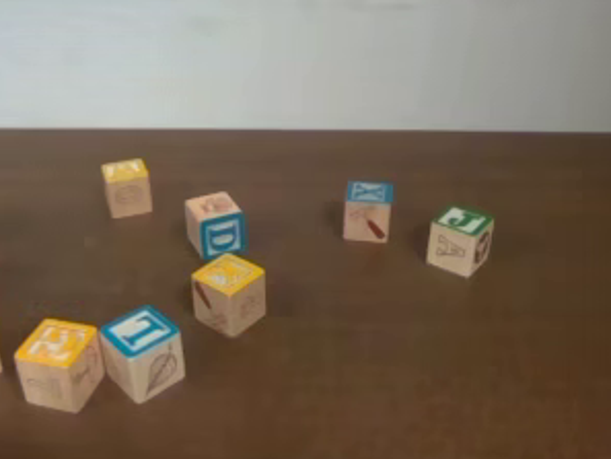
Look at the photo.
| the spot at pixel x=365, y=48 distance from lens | 59.9 centimeters |
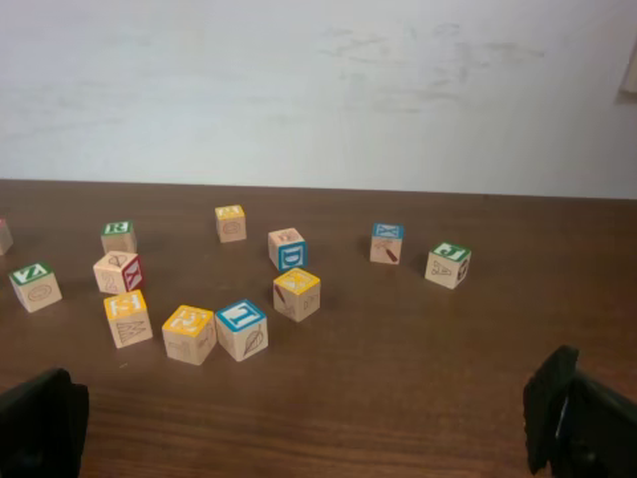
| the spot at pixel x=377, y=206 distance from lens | 59.3 centimeters |
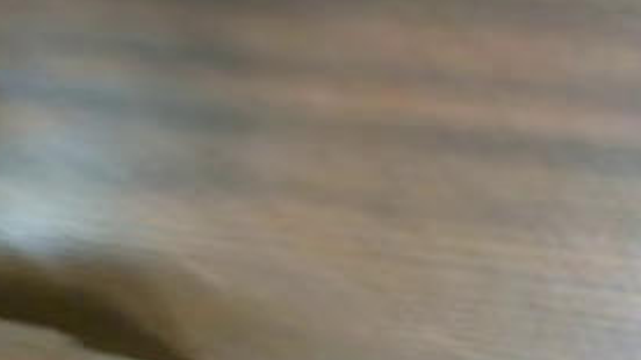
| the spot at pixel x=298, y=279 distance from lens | 13.9 centimeters |
